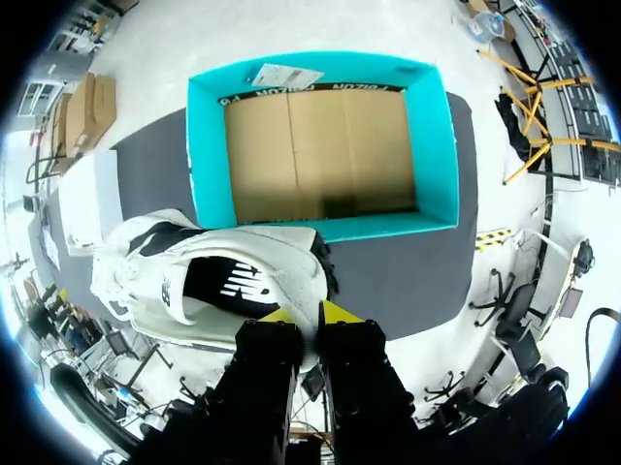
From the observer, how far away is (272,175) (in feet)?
1.31

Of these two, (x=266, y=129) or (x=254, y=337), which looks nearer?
(x=254, y=337)

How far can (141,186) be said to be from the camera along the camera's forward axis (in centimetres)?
40.0

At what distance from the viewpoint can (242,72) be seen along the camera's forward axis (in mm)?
240

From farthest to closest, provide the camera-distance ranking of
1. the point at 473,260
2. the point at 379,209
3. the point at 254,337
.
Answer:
the point at 473,260 > the point at 379,209 > the point at 254,337

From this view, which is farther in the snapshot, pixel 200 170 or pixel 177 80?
pixel 177 80

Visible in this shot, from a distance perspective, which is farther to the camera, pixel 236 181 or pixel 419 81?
pixel 236 181

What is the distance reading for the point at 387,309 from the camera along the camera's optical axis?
0.49 metres

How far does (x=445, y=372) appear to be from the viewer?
1735 millimetres

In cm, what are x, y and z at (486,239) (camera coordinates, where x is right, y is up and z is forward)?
(148.3, -9.5, 128.0)

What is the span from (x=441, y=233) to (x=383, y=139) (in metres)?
0.28

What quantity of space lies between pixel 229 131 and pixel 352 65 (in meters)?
0.28

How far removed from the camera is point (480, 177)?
1.15 meters

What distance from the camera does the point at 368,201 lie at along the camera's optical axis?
0.41 metres

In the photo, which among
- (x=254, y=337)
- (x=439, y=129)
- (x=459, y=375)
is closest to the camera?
(x=254, y=337)

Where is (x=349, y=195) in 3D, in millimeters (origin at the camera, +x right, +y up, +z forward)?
(77, 68, 412)

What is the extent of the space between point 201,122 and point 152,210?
1.002ft

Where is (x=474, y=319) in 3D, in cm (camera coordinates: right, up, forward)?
(173.8, -96.9, 151.8)

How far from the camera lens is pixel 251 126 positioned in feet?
1.23

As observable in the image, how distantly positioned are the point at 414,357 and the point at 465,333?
2.152ft

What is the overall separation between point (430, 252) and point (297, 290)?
465mm

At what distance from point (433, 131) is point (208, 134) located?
1.293 feet

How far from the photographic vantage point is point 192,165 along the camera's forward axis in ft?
0.82
